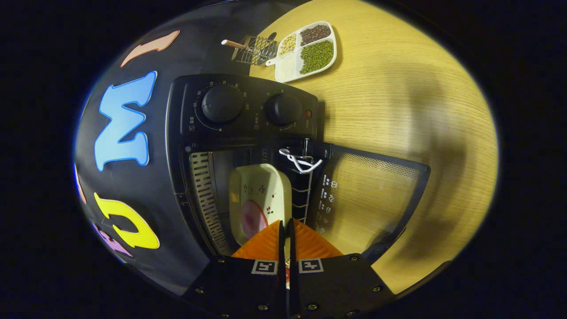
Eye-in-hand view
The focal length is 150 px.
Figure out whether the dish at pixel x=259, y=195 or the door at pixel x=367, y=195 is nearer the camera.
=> door
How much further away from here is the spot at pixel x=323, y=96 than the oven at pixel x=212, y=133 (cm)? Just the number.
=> 7.4
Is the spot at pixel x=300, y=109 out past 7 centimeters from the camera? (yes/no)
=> Yes.
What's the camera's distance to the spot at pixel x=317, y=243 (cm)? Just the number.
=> 9.1
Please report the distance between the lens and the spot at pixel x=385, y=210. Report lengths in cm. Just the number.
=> 12.4
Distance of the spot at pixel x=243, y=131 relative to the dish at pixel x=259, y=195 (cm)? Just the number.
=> 9.5
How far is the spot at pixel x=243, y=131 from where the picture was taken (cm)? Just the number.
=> 12.0
